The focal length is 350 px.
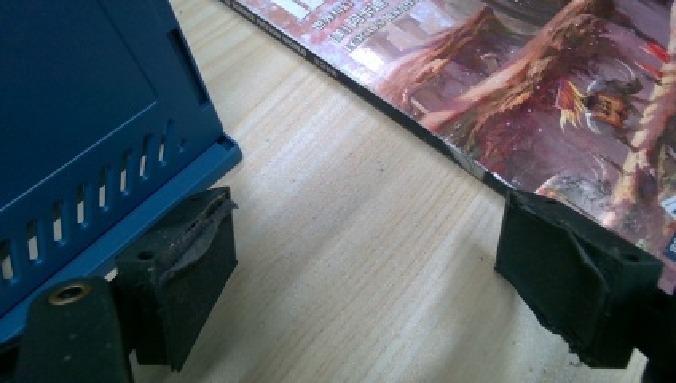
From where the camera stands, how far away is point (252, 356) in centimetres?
9.1

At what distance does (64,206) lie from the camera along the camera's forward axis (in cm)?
9.1

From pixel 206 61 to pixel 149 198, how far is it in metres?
0.06

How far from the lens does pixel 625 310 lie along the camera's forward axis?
5.9 centimetres

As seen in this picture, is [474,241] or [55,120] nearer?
[55,120]

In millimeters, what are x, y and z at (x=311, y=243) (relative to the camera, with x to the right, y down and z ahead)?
(-8, 16, 106)

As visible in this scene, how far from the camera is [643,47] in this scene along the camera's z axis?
0.15m

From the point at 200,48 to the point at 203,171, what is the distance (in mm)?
62

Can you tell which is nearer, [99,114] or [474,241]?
[99,114]

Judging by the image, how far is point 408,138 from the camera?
0.13 m

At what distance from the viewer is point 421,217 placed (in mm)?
111

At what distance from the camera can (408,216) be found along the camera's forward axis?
0.11 meters

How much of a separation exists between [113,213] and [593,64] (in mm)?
187

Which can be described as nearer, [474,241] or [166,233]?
[166,233]

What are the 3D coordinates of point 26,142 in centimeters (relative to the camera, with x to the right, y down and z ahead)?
(-6.9, -1.1, 7.6)

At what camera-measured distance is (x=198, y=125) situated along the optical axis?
0.359 feet

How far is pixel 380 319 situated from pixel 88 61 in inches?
3.71
